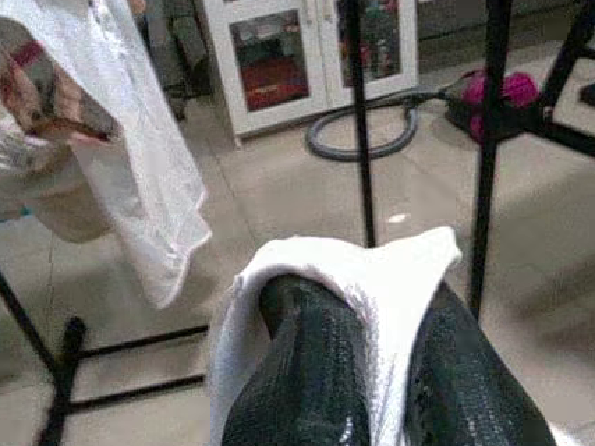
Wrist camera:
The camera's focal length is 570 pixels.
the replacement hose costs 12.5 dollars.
So how far away from us is the point at 7,94 in this picture in m? A rough figure will do. Just the number.
=> 0.67
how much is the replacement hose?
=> the replacement hose costs 12.5 dollars.
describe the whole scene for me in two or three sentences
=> a gripper with two dark fingers has hold of some white fabric in front of a black rack, and more white fabric hangs on the left. behind it, a white cabinet with glass doors stands on a shiny tiled floor. a pink and black vacuum cleaner with a grey hose lies on the floor to the right.
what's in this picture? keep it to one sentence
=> a dark gripper is holding a piece of white fabric near a black metal rack, with a white cabinet and a vacuum cleaner in the background.
distance from camera to the point at 176,184 in m? A rough figure will do. Just the number.
=> 0.97
Estimate depth: the white garment @ 336,262. I need it in m. A rough figure will do. Just the number.
=> 0.09
Find the distance between the point at 176,184 and the white garment @ 336,262. I need it in m. A rough figure will do. Just the number.
=> 0.91
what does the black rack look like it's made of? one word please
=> metal
